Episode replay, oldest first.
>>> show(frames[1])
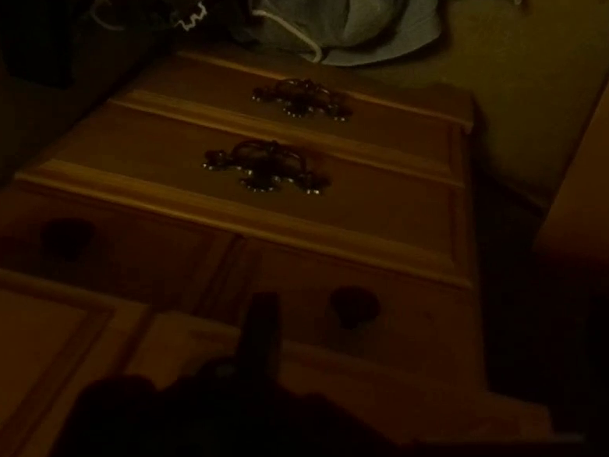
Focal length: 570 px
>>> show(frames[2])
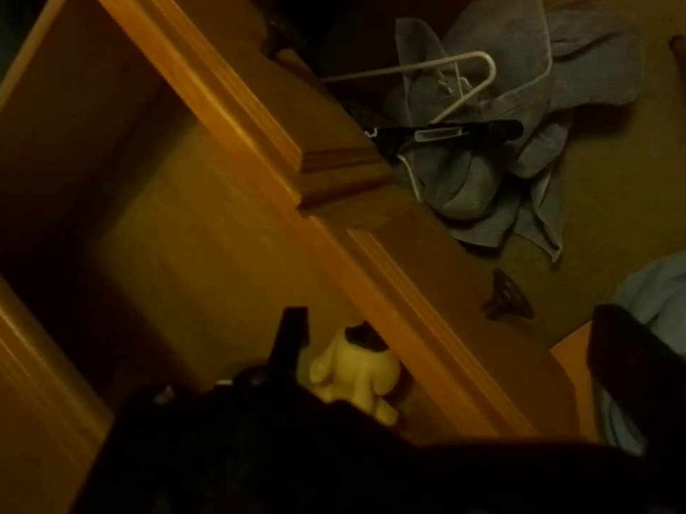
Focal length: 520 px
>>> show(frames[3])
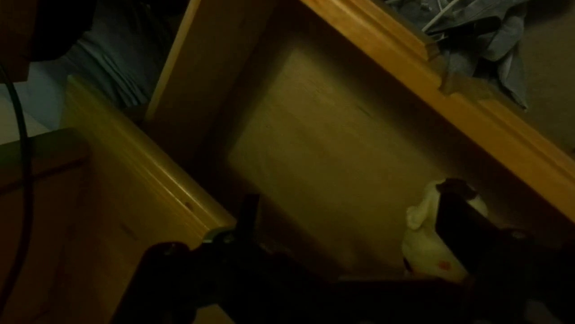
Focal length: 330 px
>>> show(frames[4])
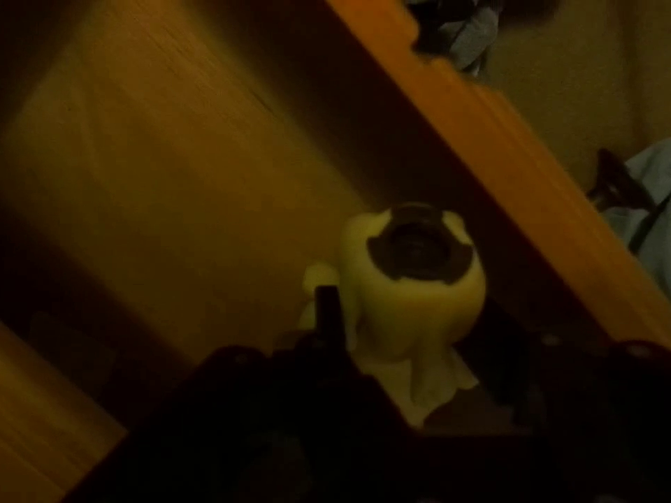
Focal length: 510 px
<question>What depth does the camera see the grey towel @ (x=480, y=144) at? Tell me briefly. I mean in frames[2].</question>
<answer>Looks like 75.6 cm.</answer>
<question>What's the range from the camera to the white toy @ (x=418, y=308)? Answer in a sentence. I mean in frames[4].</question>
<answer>That's 14.6 cm.</answer>
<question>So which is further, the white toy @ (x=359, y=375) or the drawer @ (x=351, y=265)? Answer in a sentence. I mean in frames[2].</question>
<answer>The white toy lies farther out.</answer>
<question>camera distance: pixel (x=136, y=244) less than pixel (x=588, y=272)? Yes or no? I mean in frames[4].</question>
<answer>No.</answer>
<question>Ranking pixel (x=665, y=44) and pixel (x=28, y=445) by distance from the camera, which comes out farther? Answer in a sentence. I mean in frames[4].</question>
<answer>It's pixel (x=665, y=44).</answer>
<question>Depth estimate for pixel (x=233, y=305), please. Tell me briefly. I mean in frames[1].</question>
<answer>Close to 36.5 cm.</answer>
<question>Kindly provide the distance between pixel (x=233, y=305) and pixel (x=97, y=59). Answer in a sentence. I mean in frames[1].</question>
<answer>That's roughly 57.2 cm.</answer>
